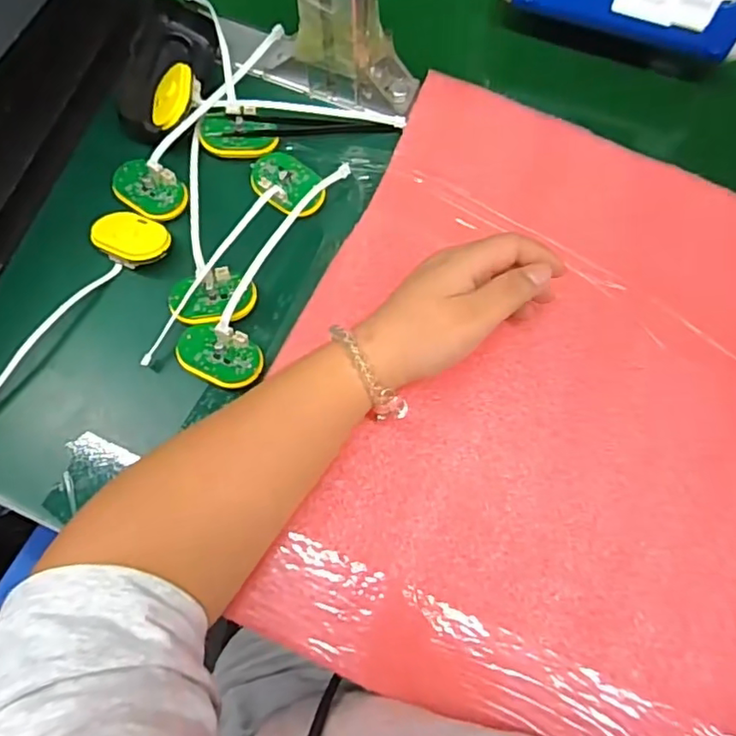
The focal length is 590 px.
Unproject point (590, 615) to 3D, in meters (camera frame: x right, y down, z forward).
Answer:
(0.123, 0.137, 0.327)

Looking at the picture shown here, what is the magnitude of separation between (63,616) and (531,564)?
0.24 m

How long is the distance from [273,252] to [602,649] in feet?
1.01

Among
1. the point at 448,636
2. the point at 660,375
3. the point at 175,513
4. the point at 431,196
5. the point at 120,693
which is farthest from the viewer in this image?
the point at 431,196

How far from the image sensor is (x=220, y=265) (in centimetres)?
38.7

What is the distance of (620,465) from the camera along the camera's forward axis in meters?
0.35

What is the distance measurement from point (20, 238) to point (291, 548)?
11.12 inches

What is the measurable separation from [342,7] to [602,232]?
22.2 centimetres

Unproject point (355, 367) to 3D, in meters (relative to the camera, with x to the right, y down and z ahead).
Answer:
(-0.006, 0.000, 0.309)

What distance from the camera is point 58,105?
40.7cm

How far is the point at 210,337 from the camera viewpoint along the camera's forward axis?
37.6 cm

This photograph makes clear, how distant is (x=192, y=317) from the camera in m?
0.38

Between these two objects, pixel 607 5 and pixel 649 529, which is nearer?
pixel 649 529

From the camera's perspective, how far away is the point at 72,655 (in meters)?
0.24

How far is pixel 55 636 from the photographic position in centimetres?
24.2

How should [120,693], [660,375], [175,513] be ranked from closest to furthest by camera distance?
[120,693] → [175,513] → [660,375]

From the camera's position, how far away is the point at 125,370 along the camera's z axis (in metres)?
0.39

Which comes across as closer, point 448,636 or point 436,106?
point 448,636

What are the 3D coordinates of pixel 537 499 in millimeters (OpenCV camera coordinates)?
(99, 77, 347)

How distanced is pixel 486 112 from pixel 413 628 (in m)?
0.35

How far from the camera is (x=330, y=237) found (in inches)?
16.11

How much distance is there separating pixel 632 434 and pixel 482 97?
10.45 inches

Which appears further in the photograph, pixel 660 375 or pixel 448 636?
pixel 660 375
